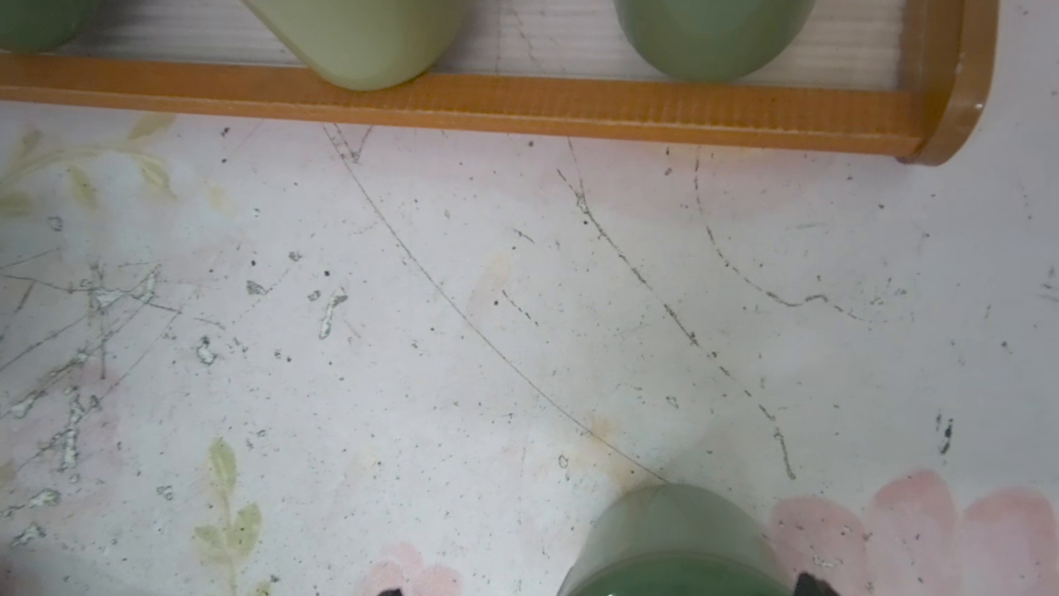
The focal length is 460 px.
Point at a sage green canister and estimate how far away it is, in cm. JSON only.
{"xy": [715, 5], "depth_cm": 13.5}
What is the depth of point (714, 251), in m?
0.191
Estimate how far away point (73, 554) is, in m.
0.225
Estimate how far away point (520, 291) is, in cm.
20.1
